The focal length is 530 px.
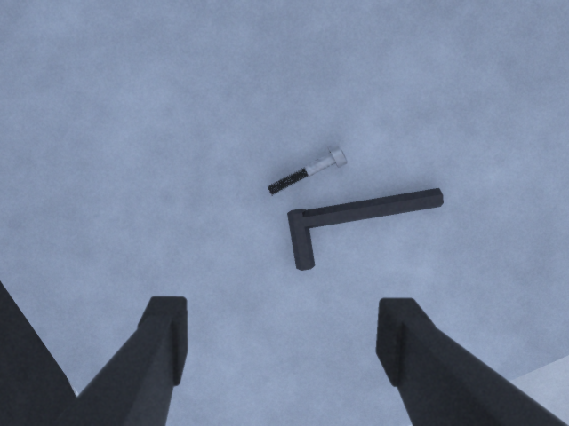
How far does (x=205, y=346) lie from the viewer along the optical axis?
0.939 ft

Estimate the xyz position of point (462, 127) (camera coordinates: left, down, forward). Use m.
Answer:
(-0.086, -0.042, 0.263)

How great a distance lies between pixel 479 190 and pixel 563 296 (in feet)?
0.249

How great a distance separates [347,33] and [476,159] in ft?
0.290

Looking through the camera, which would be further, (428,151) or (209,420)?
(209,420)

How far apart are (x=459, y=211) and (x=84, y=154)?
189 millimetres

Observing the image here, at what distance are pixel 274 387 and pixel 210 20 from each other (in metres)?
0.193

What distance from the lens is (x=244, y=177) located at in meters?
0.264

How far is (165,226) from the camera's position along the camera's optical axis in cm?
26.9

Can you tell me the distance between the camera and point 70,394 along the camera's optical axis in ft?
2.985

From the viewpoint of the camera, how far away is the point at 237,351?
28.8 cm

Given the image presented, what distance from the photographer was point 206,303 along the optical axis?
280mm

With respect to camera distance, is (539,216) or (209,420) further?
(209,420)

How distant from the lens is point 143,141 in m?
0.258

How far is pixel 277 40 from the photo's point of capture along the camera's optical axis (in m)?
0.249

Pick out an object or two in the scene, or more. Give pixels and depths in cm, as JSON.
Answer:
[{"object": "bolt", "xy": [311, 169], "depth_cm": 25.6}, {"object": "hex key", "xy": [351, 214], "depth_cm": 26.3}]

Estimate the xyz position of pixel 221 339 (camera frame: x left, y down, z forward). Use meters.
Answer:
(0.034, 0.068, 0.286)
